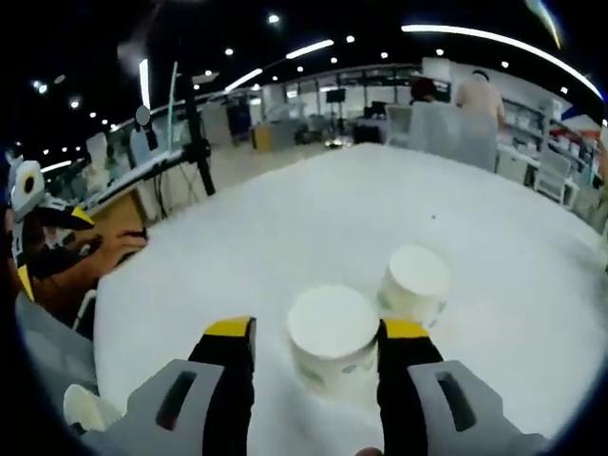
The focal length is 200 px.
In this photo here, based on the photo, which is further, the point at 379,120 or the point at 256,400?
the point at 379,120

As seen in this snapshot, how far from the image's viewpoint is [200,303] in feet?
0.687

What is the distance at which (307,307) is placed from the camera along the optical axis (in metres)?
0.109

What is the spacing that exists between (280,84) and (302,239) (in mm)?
5889

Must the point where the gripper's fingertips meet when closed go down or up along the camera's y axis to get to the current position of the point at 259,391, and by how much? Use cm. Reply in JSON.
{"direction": "down", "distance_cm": 8.0}

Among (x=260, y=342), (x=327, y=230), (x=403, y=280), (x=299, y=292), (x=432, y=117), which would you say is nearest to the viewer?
(x=403, y=280)

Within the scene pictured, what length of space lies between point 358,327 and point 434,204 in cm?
36.9

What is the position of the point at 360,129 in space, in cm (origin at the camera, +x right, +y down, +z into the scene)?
(103.0, -225.9, 399.8)

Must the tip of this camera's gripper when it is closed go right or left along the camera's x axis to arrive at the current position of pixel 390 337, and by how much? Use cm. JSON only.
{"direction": "right", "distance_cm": 2.6}

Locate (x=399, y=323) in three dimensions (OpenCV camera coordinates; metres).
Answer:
(0.046, 0.050, 0.095)

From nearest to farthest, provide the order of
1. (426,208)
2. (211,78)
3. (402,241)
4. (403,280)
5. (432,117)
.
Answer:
(403,280)
(402,241)
(426,208)
(432,117)
(211,78)

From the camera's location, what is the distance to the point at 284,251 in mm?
285

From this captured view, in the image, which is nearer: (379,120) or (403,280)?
(403,280)

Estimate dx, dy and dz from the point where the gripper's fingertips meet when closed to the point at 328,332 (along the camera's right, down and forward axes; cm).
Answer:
(-0.4, -0.3, -3.2)

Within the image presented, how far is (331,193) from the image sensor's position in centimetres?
44.4

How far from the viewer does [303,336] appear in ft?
0.309

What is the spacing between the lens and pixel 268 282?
0.778 ft

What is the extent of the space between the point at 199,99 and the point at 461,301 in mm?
6435

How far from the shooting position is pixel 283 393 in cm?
12.5

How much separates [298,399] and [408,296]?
4.66 inches

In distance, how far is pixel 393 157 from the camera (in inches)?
28.10

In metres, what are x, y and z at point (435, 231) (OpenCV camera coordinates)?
(0.202, 0.000, 0.293)

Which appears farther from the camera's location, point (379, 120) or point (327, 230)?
point (379, 120)

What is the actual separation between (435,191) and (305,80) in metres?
5.650

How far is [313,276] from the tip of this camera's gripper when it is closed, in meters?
0.113

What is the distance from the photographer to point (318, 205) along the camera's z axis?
39.7 cm

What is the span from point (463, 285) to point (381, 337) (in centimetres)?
18.4
